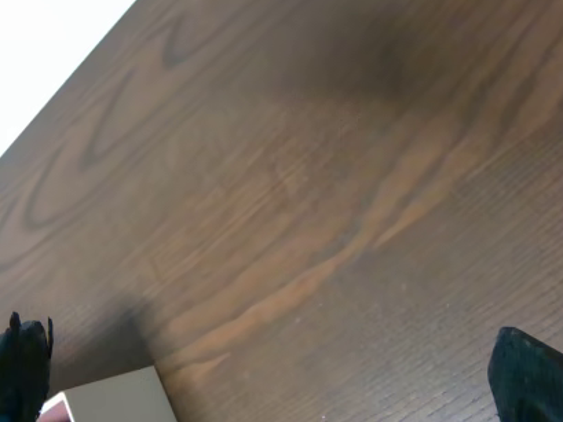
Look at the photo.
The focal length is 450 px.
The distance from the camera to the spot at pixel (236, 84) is 0.38 m.
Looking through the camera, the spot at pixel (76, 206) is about 0.45 m away.
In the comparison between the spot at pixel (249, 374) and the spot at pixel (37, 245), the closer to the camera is the spot at pixel (249, 374).
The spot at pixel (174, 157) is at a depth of 0.40 m.
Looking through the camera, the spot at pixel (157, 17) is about 0.43 m away.
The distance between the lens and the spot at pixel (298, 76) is 0.35 m.
